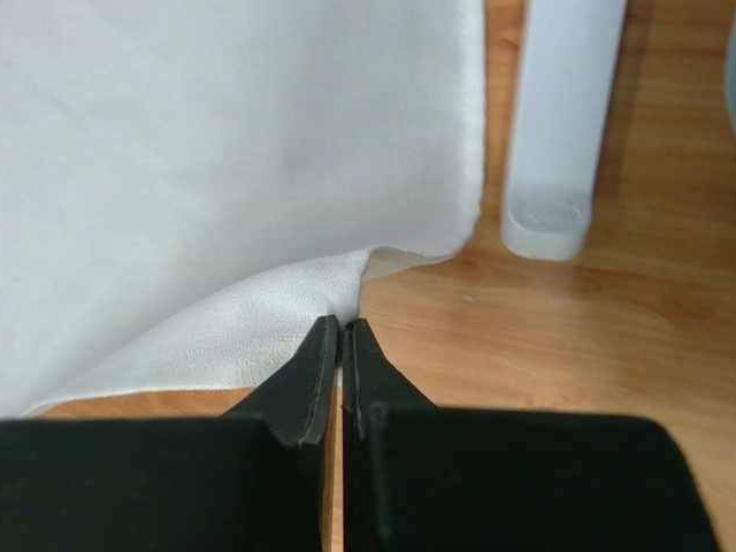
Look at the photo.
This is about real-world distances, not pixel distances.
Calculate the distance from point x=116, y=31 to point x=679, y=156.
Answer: Roughly 248mm in a straight line.
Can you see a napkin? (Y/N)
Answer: Y.
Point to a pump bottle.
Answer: I can't see the pump bottle here.
